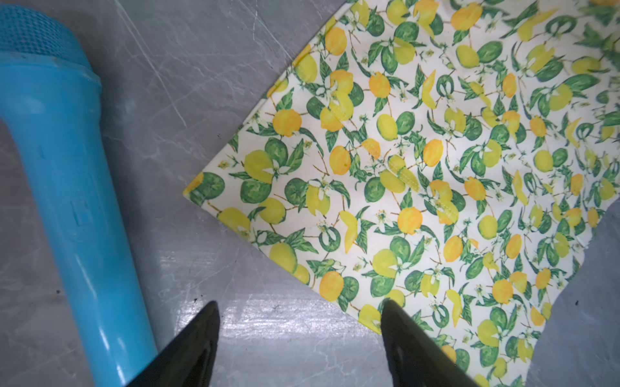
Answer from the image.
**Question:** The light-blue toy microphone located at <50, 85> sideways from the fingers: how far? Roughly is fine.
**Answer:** 13 cm to the left

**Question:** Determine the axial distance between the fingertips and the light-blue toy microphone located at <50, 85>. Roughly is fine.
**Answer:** ~6 cm

